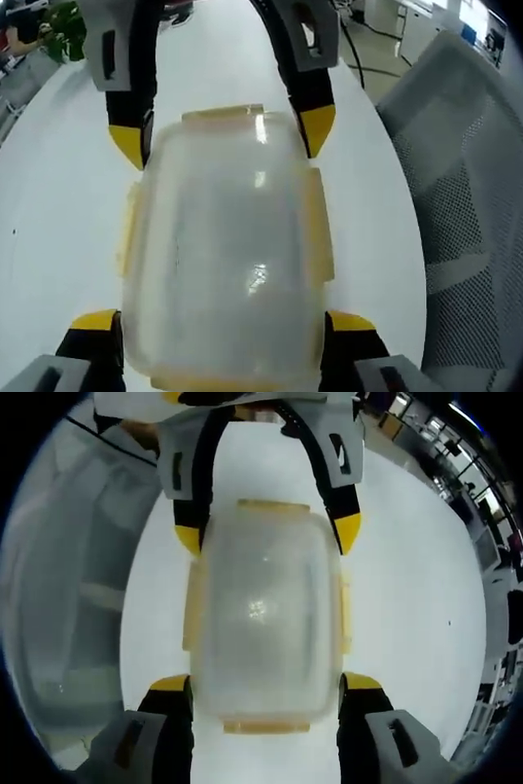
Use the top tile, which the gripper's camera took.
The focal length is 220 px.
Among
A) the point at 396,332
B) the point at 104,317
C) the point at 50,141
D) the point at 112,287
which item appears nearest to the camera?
the point at 104,317

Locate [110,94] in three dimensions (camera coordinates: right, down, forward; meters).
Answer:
(-0.074, -0.054, 0.083)

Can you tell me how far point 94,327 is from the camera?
0.06 meters

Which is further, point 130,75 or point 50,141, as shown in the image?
point 50,141

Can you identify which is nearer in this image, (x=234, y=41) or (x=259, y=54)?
(x=259, y=54)

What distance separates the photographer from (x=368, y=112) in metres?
0.24

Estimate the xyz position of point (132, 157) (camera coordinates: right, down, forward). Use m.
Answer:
(-0.078, -0.025, 0.116)

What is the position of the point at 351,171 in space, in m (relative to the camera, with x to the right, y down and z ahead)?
(0.088, -0.025, 0.199)

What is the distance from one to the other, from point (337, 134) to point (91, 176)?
0.30 m

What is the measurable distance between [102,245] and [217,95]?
8.99 inches

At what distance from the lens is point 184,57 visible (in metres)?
0.34

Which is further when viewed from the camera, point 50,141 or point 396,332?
point 50,141

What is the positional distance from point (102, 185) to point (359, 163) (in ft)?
0.94

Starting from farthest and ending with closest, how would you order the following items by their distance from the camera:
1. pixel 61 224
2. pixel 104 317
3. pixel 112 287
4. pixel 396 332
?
pixel 61 224 → pixel 112 287 → pixel 396 332 → pixel 104 317

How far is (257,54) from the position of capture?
0.32 metres

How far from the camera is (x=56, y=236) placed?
181 mm

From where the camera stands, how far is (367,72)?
1.64m

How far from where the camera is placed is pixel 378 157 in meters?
0.21

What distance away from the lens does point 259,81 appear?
10.77 inches

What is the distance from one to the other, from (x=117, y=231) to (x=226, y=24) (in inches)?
21.38

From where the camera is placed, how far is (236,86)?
27.1 centimetres

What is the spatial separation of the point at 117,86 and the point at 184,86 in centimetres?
23.7

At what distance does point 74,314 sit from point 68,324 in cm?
1.9
